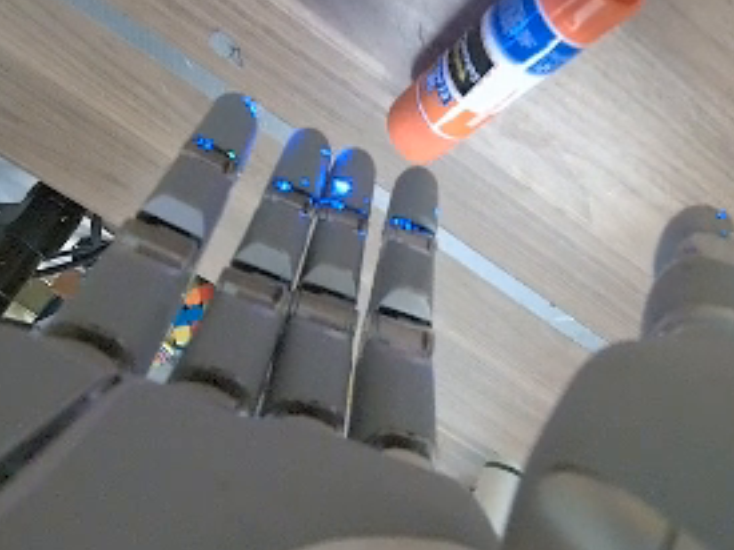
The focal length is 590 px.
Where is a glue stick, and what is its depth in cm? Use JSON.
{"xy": [513, 38], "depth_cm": 17.6}
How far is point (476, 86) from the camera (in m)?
0.194
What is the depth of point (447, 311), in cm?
39.6
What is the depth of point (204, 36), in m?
0.266
